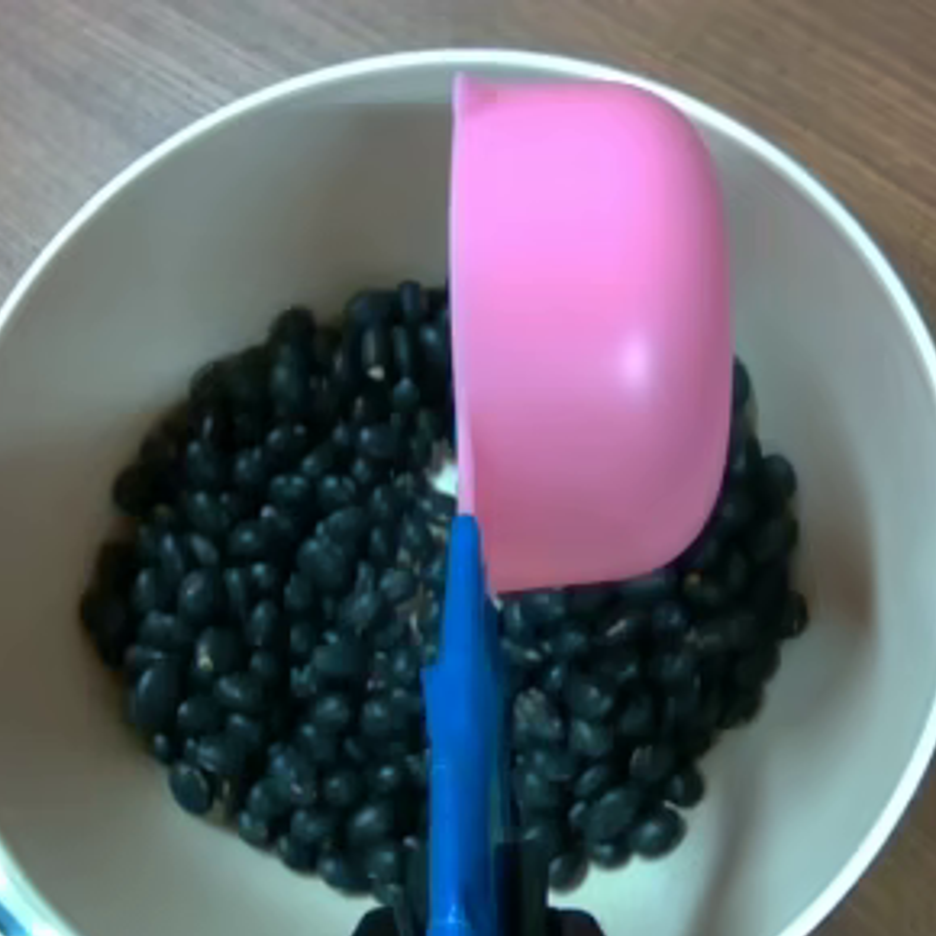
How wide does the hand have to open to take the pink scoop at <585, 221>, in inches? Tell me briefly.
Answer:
The width of the pink scoop at <585, 221> is 1.3 inches.
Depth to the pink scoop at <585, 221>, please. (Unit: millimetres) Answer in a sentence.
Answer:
Along the camera's viewing axis, the pink scoop at <585, 221> is 126 millimetres out.
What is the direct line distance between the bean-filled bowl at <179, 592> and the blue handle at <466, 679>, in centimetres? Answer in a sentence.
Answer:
The direct distance between the bean-filled bowl at <179, 592> and the blue handle at <466, 679> works out to 12.8 centimetres.
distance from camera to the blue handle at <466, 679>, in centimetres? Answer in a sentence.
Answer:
The camera sees the blue handle at <466, 679> at a depth of 9.5 centimetres.
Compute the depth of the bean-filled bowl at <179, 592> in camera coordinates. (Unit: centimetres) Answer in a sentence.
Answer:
The bean-filled bowl at <179, 592> lies at roughly 20.8 centimetres from the camera.
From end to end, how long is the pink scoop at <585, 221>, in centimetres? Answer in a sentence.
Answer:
In the real world, the longest dimension of the pink scoop at <585, 221> is about 6.5 centimetres.
